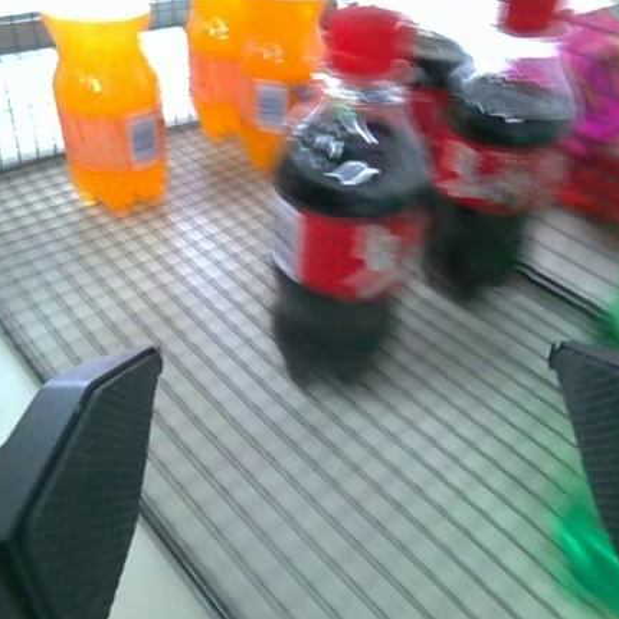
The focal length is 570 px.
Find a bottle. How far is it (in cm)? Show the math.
Position in the image: (353, 170)
Edge pixels: (276, 192), (423, 195)
Apparent span = sqrt((423 - 276)**2 + (195 - 192)**2) = 147 px
Actual span ~ 6.0 cm
Distance from the camera = focal length * actual span / apparent span = 570 * 6.0 / 147 = 23.3 cm
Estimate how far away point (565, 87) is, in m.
0.269
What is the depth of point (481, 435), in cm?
25.8
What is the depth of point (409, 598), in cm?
20.3
